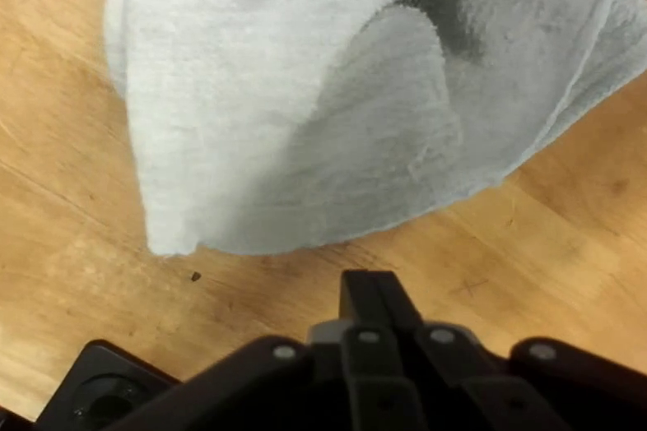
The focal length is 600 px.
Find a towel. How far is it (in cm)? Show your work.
Location: (242, 110)
Edge pixels: (118, 92), (613, 92)
Span in the image = 613 − 118 = 495 px
Actual span ≈ 15.7 cm
Distance from the camera = focal length × actual span / span in the image = 600 × 15.7 / 495 = 19.0 cm
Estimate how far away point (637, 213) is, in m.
0.355
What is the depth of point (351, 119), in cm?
17.5
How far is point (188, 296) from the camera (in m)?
0.370
